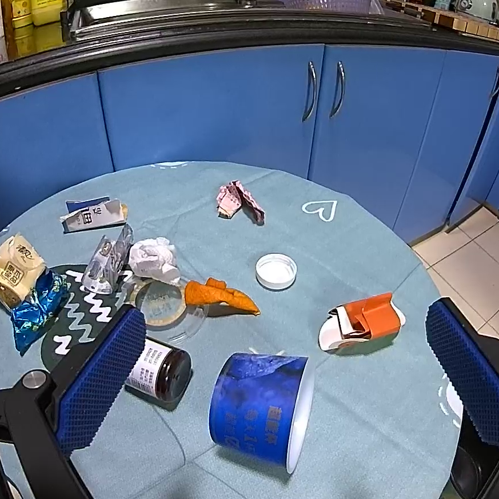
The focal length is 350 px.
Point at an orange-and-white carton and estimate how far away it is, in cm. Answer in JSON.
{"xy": [364, 322], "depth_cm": 28.1}
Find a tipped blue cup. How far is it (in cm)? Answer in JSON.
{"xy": [260, 411], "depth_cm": 17.6}
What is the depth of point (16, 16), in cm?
57.0
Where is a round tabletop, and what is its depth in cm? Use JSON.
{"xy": [360, 473], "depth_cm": 20.0}
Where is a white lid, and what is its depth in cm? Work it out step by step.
Location: (275, 271)
Edge pixels: (255, 272), (296, 272)
Size in pixels = 296 - 255 = 41 px
Actual size ~ 4.1 cm
Distance from the camera = focal length * actual size / size in pixels = 350 * 4.1 / 41 = 35.0 cm
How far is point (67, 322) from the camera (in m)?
0.277
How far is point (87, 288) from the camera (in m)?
0.308
